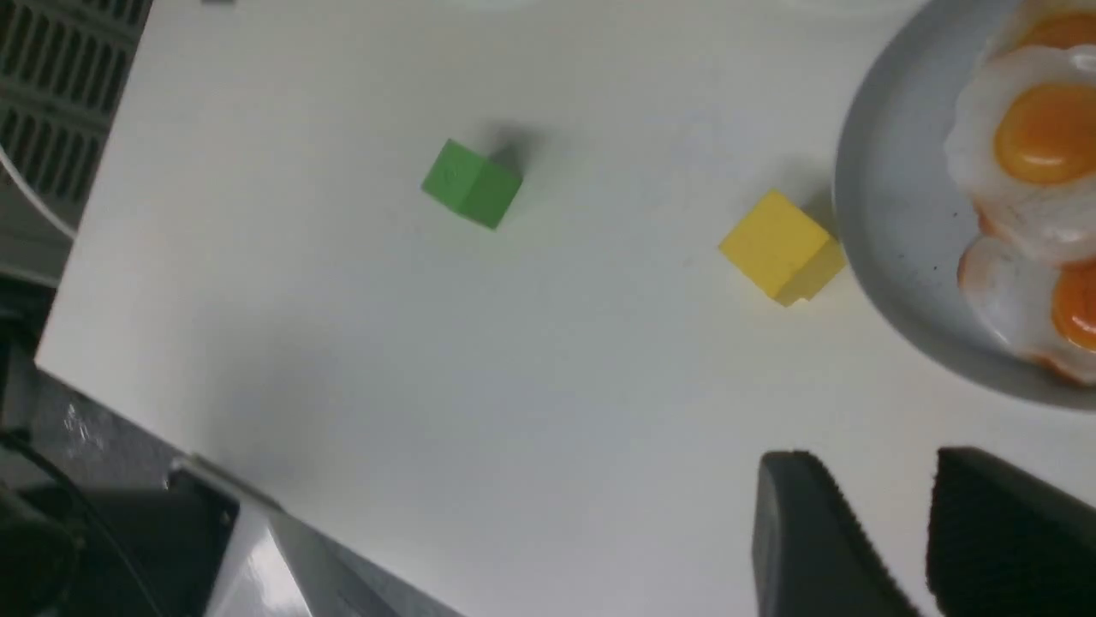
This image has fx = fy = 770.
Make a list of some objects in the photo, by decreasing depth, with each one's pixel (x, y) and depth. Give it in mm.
- green block: [473, 187]; 425 mm
- gray plate: [905, 227]; 334 mm
- yellow block: [777, 246]; 330 mm
- fried egg: [1021, 145]; 297 mm
- fried egg: [1041, 314]; 296 mm

